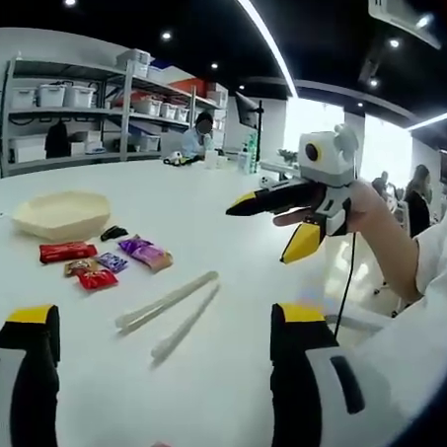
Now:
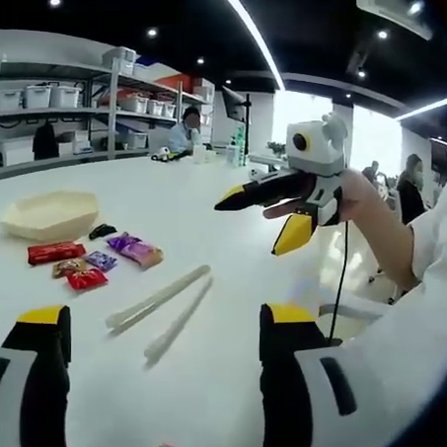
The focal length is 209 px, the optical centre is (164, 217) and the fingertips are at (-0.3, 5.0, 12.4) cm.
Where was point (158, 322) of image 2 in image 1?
[165, 324]
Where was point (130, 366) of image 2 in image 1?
[137, 366]
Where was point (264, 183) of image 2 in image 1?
[275, 190]
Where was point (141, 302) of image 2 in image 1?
[150, 304]
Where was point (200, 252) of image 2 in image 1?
[209, 257]
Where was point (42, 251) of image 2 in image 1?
[53, 250]
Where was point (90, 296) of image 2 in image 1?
[100, 296]
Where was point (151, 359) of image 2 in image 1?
[157, 359]
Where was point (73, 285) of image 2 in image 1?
[84, 285]
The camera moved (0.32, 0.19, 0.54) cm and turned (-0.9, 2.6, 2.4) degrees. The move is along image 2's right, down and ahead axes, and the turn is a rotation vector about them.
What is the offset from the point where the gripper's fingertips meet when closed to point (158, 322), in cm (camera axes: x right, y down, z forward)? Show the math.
Same point in image 1: (165, 324)
Lens distortion: too large to triangulate
Depth by eye ≈ 17.9 cm
Right of the camera ≈ -0.6 cm
Down from the camera ≈ 9.8 cm
Offset = (right, down, depth) − fingertips = (-0.6, 9.8, 17.9) − (-0.3, 5.0, 12.4) = (-0.3, 4.8, 5.5) cm
Would the fingertips close on that exact spot? no
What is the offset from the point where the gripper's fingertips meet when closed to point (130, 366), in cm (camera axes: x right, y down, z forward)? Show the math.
Same point in image 1: (137, 366)
Lens distortion: too large to triangulate
Depth by eye ≈ 13.2 cm
Right of the camera ≈ -2.7 cm
Down from the camera ≈ 11.7 cm
Offset = (right, down, depth) − fingertips = (-2.7, 11.7, 13.2) − (-0.3, 5.0, 12.4) = (-2.4, 6.7, 0.8) cm
Would the fingertips close on that exact spot? no
